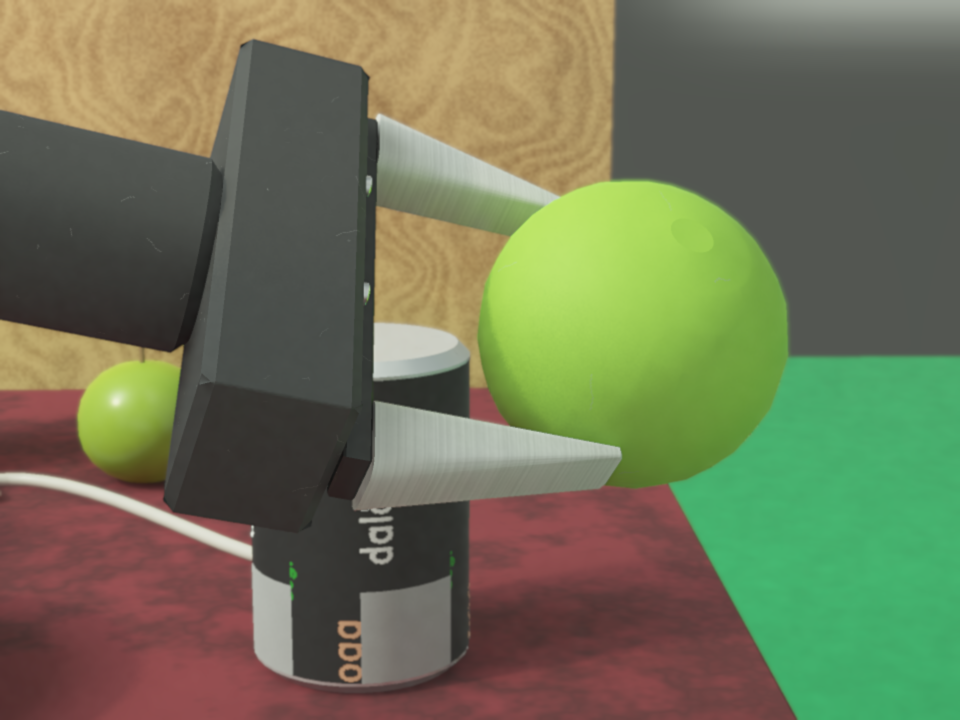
estimated depth of the spot at 399,249: 1032 millimeters
the spot at 170,145 depth (from camera): 1011 millimeters
the spot at 194,502/the spot at 411,585 closer to camera: the spot at 194,502
Euclidean the spot at 399,249–the spot at 254,508: 727 millimeters
farther object (the spot at 254,508 | the spot at 441,680): the spot at 441,680
viewer distance to the spot at 206,294: 308 millimeters
